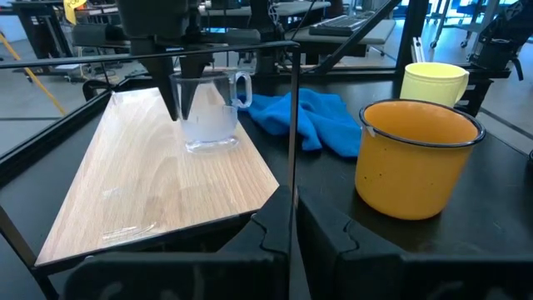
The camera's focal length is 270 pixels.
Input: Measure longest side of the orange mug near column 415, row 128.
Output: around 136 millimetres
